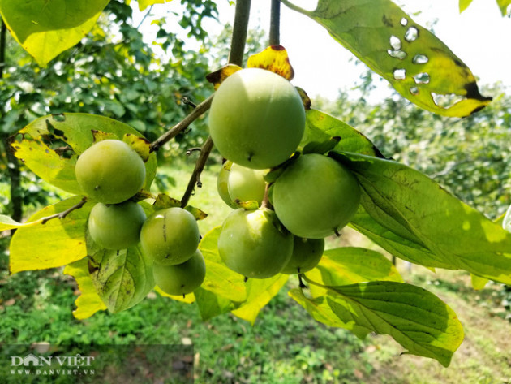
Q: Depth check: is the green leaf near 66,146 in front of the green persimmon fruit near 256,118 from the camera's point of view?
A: No
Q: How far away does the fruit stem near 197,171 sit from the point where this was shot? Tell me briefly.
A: Depth: 32.4cm.
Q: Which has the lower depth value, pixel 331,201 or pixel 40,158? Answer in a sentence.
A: The nearer one is pixel 331,201.
